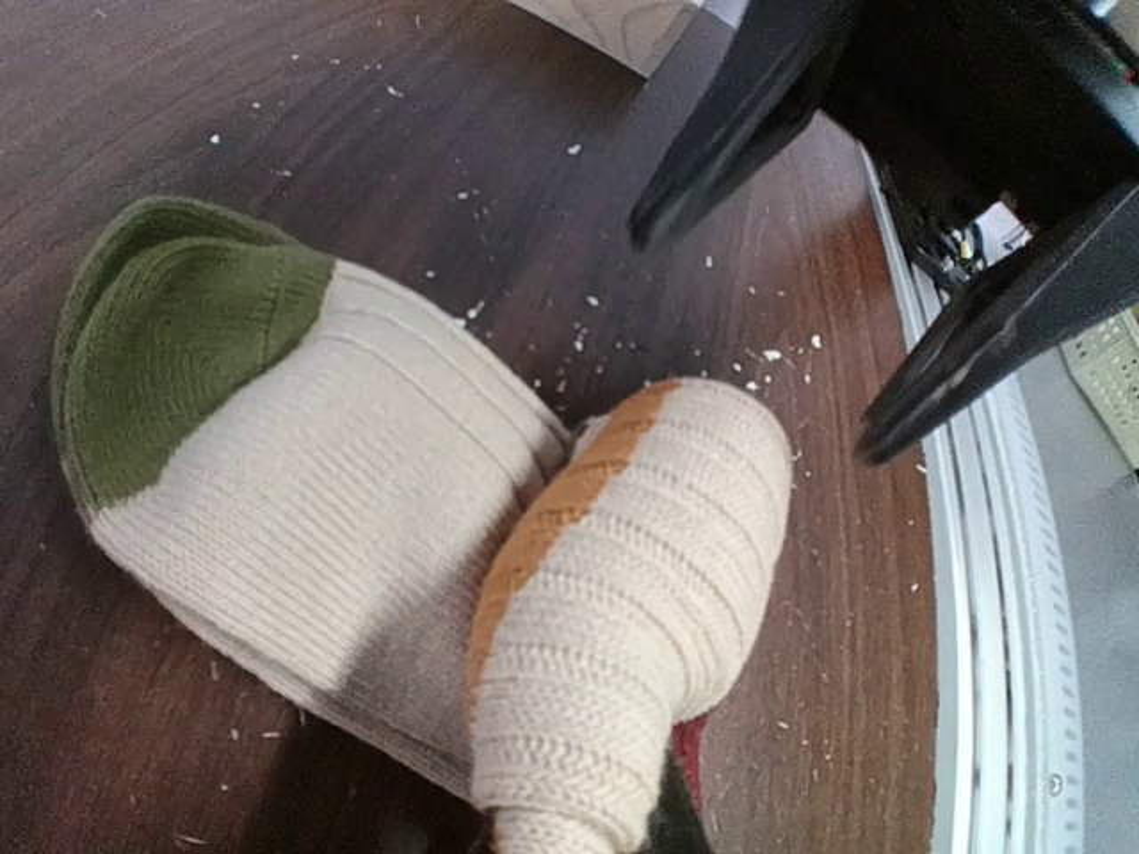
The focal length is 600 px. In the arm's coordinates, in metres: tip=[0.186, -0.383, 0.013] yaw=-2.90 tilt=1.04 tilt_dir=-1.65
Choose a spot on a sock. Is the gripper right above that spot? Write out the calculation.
Sock: pixel (623, 600)
Spot straight below the gripper: (591, 749)
Error right in the image ≈ -0.010 m (as if seen from straight overhead; perspective puts the point's pixel right of the landing spot)
Error up in the image ≈ 0.020 m
Image right, in the arm's axes = (cos(yaw), sin(yaw)) = (cos(-2.90), sin(-2.90)) = (-0.971, -0.239)
Image up, in the arm's axes = (-sin(yaw), cos(yaw)) = (0.239, -0.971)
Move = error right * image right + error up * image up = -0.010 * (-0.971, -0.239) + 0.020 * (0.239, -0.971) = (0.014, -0.017) m
Target = tip + move = (0.186, -0.383) + (0.014, -0.017) = (0.200, -0.400) m
Distance to move = sqrt(0.014^2 + (-0.017)^2) = 0.022 m
Lined up (within 0.02 m)? 0.022 >= 0.02, so no
